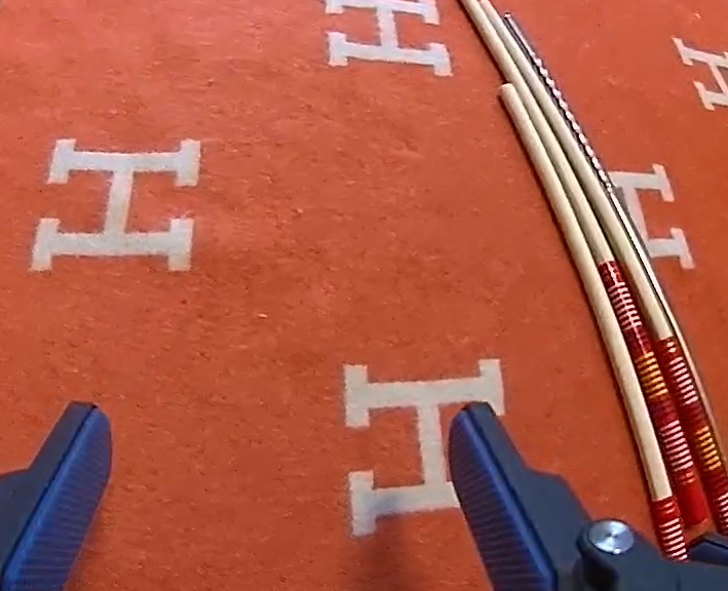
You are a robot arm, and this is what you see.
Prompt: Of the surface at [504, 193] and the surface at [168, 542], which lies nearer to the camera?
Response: the surface at [168, 542]

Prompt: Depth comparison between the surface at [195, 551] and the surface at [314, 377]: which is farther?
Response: the surface at [314, 377]

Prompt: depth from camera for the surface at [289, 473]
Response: 15.2 cm

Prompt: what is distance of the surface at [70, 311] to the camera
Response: 15.5 cm

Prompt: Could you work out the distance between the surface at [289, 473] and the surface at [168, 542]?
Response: 3.4 cm

